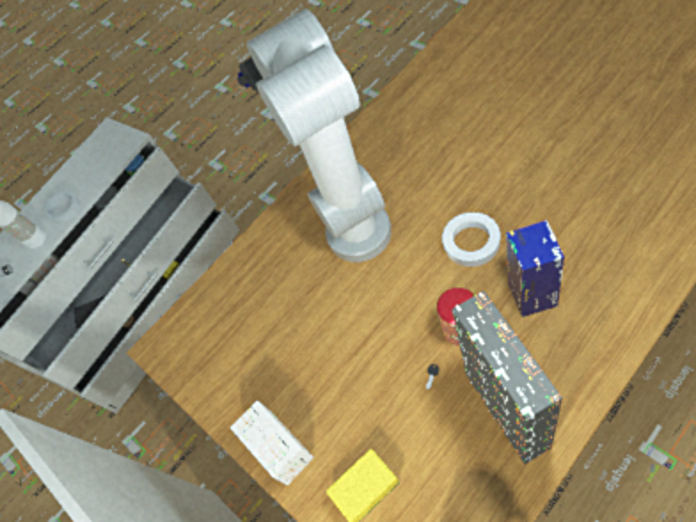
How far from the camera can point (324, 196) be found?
114.9 centimetres

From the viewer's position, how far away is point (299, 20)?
40.38 inches

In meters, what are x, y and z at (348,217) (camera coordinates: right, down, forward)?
(0.003, -0.085, 1.180)

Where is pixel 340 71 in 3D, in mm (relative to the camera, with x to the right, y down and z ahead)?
(-11, -274, 882)

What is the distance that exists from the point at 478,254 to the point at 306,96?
0.511 metres

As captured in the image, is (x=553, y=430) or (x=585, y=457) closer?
(x=553, y=430)

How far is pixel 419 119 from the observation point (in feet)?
4.774

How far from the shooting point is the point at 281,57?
3.201 feet

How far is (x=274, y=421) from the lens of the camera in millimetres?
1081

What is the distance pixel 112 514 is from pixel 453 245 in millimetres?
818

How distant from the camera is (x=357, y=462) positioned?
1.044 m

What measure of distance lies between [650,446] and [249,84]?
1466mm

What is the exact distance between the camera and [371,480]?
40.30 inches

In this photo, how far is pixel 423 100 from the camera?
4.868 ft

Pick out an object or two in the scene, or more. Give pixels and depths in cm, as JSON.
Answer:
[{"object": "box", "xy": [272, 442], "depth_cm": 106.2}]

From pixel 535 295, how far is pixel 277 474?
55.1cm
